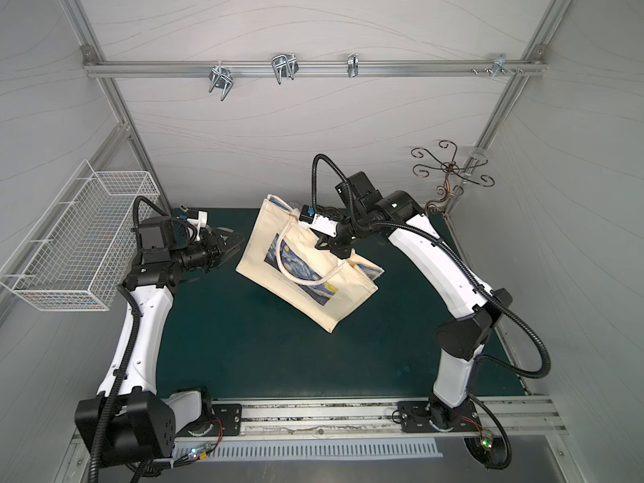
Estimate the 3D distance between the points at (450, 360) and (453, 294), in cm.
17.0
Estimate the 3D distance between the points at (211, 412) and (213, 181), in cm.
79.2
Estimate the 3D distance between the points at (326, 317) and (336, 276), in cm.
22.6
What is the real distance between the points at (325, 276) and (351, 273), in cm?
7.4
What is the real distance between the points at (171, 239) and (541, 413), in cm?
102.3
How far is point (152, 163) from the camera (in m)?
1.095
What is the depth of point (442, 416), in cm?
65.1
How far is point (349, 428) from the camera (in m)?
0.739
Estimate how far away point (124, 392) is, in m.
0.394
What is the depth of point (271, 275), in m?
0.924
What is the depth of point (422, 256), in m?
0.505
